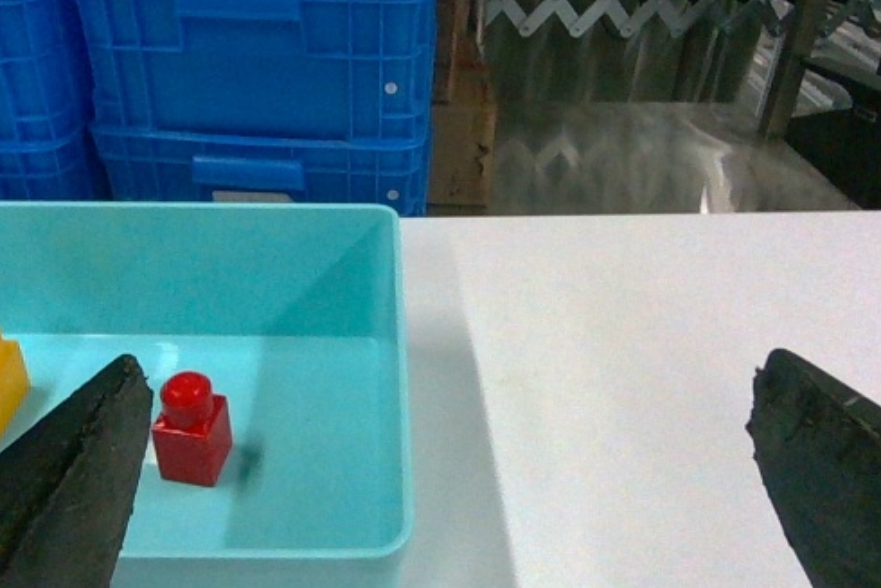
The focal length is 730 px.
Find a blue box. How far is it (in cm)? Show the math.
Pixel: (214, 47)
Opposite edges: (90, 52), (434, 21)
Span in pixels = √((434 − 90)² + (52 − 21)²) = 345 px
True span ≈ 30.7 cm
Depth = focal length × true span / span in pixels = 730 × 30.7 / 345 = 65.0 cm
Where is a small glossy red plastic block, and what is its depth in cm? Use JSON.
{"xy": [191, 430], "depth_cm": 36.5}
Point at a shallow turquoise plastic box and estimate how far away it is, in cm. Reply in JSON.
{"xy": [275, 299], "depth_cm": 47.4}
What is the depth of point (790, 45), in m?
1.309
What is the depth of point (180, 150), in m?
0.678
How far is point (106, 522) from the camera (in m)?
0.087
